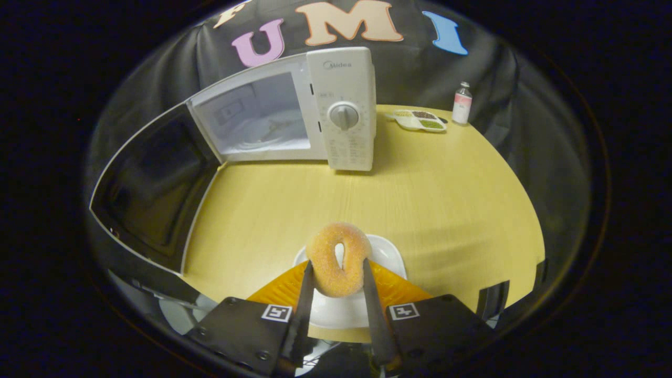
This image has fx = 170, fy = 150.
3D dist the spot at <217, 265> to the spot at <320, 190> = 249 mm
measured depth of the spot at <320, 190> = 303 mm
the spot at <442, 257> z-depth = 190 mm
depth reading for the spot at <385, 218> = 250 mm
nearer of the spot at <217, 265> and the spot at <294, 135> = The spot at <217, 265>
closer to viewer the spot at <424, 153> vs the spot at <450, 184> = The spot at <450, 184>
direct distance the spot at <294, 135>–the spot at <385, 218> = 271 mm
